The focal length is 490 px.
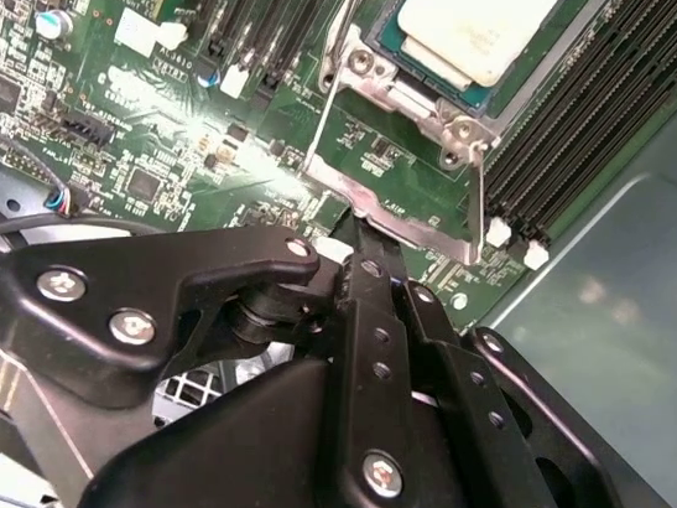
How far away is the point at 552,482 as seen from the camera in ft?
0.321

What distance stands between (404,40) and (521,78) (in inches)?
1.84

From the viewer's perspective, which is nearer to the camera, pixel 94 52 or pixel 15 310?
pixel 15 310

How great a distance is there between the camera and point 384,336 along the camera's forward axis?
0.094 meters

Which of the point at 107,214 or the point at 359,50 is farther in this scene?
the point at 107,214

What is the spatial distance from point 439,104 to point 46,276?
0.149 m

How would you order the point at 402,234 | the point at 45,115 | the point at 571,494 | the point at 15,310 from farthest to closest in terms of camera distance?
the point at 45,115 > the point at 402,234 > the point at 571,494 > the point at 15,310

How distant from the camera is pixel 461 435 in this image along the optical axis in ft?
0.267

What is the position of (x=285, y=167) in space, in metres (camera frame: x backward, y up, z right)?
(-0.197, 0.034, -0.021)

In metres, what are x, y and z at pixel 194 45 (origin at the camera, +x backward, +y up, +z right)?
(-0.168, 0.071, -0.049)

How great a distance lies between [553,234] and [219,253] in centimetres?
16.4

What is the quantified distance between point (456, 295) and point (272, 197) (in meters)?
0.095

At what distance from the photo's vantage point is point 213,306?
0.097 metres

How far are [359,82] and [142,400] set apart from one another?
0.462ft

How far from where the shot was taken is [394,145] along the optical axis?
193 millimetres

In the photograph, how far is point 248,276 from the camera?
0.325ft

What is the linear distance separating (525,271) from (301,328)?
14.3 cm

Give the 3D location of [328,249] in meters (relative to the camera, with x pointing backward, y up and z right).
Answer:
(-0.137, 0.001, -0.003)

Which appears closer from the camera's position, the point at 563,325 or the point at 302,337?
the point at 302,337

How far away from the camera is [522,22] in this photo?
0.165m

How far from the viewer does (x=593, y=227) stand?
20.3cm

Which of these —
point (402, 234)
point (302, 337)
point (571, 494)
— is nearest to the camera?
point (571, 494)

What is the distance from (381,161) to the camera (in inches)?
7.73
